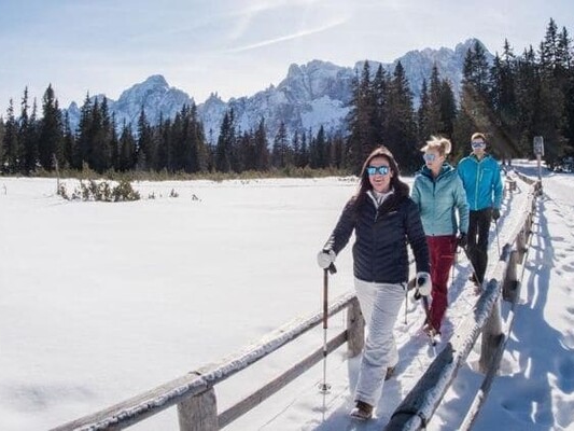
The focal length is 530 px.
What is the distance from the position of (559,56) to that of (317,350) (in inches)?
2963

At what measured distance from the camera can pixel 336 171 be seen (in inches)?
2119

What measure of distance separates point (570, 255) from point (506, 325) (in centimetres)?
541

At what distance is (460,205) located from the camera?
579 cm

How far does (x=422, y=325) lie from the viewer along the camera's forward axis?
6370mm

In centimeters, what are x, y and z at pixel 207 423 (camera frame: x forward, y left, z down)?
(299, 45, 117)

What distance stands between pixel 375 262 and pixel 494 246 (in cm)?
725

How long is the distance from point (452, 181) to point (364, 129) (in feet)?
163

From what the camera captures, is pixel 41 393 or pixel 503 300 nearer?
pixel 41 393

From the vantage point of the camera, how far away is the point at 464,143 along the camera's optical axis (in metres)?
52.5

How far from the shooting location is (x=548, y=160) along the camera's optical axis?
161 ft

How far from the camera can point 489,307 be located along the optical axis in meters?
4.48

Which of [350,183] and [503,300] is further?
[350,183]

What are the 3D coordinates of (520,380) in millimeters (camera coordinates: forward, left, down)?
(4817, -2113, 1494)

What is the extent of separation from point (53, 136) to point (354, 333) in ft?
250

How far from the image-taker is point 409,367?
5.20 metres

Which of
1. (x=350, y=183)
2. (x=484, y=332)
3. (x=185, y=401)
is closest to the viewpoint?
(x=185, y=401)

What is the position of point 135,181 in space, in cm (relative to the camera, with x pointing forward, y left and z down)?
(3258, 924, -207)

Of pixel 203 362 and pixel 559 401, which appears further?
pixel 203 362

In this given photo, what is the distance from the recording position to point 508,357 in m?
5.38

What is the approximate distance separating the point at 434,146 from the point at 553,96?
1966 inches

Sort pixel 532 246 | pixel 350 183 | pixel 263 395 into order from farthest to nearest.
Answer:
pixel 350 183 > pixel 532 246 > pixel 263 395

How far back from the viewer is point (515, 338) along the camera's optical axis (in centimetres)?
590
